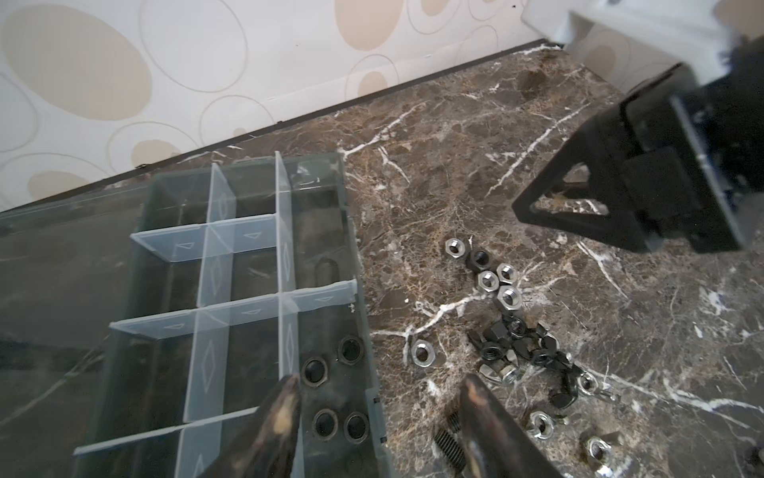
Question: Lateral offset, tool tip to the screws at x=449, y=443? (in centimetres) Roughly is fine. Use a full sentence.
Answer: To be in line with the screws at x=449, y=443, the fingertips should slide 6 centimetres to the right.

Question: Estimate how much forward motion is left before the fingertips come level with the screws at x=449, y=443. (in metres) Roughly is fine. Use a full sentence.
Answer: Looking down the gripper's axis, the fingertips are behind the screws at x=449, y=443 by 0.06 metres.

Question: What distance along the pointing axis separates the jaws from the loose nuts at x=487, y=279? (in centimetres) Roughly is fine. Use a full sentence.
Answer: The axial distance from the jaws to the loose nuts at x=487, y=279 is 17 centimetres.

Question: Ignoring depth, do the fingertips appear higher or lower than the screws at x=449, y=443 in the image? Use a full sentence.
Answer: In the image, the fingertips appear higher than the screws at x=449, y=443.

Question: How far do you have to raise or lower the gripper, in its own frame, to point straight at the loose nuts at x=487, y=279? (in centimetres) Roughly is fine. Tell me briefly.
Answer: You'd move 8 centimetres down.

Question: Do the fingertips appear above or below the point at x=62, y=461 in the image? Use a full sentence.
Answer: In the image, the fingertips are above the point at x=62, y=461.

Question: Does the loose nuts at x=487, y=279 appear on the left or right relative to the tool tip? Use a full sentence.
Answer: With respect to the fingers, the loose nuts at x=487, y=279 is located on the right.

